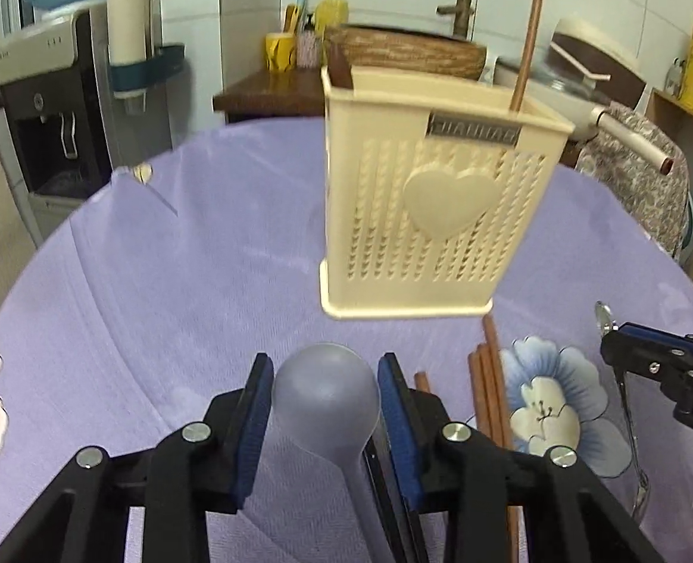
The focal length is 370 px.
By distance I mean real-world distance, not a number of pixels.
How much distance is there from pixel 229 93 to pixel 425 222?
667 mm

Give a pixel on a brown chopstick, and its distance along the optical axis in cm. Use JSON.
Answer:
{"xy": [527, 53], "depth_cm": 19.3}

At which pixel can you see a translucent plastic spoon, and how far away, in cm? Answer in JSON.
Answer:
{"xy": [328, 402], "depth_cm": 11.4}

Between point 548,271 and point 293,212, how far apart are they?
9.82 inches

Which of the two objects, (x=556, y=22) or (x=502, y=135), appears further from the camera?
(x=556, y=22)

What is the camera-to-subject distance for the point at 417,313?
0.852 feet

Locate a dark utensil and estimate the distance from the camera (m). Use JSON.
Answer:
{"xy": [341, 68], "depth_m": 0.190}

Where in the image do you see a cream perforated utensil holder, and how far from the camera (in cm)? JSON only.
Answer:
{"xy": [435, 208], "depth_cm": 19.6}

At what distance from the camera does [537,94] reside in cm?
57.3

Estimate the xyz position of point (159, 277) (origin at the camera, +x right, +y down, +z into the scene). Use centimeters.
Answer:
(-14.8, -0.2, 26.5)

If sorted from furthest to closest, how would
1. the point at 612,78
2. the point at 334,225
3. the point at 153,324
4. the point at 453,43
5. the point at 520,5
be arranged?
the point at 520,5, the point at 612,78, the point at 453,43, the point at 153,324, the point at 334,225

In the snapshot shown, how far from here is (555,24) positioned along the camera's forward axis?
0.765 meters

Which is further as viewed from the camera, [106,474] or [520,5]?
[520,5]

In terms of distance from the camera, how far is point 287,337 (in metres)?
0.239

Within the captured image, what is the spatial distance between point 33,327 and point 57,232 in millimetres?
134

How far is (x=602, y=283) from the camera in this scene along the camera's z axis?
0.968 feet

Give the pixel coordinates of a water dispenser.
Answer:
(51, 110)

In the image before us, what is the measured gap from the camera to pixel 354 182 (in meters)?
0.183

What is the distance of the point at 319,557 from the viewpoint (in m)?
0.140

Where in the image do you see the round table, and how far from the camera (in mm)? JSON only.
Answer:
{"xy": [206, 253], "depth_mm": 291}

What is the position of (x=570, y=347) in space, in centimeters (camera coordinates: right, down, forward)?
(17.3, 5.2, 24.2)

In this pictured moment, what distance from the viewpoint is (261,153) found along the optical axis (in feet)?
1.391

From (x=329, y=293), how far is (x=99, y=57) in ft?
2.118
